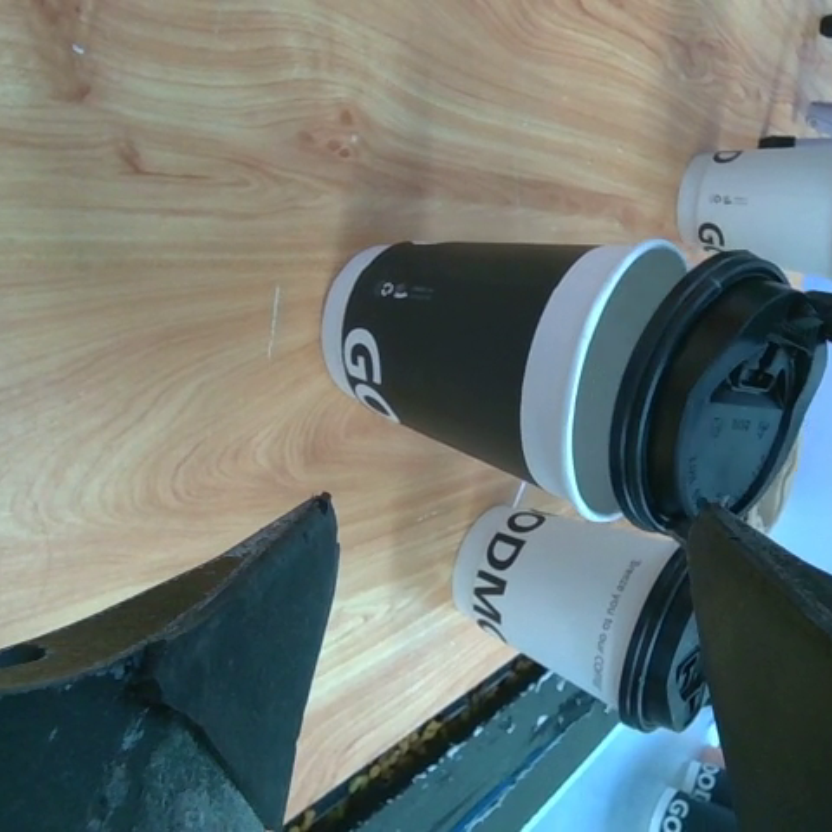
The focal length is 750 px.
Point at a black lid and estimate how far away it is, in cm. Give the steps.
Pixel: (723, 373)
Edge pixels: (652, 531), (773, 266)
Size in the image = sqrt((773 - 652)**2 + (531 - 266)**2) = 291 px
Actual size ~ 8.5 cm
Distance = focal length * actual size / size in the image = 750 * 8.5 / 291 = 21.9 cm
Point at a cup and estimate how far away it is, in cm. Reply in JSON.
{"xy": [569, 585], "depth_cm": 33.4}
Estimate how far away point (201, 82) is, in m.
0.206
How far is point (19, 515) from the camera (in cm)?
19.3
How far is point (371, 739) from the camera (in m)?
0.349
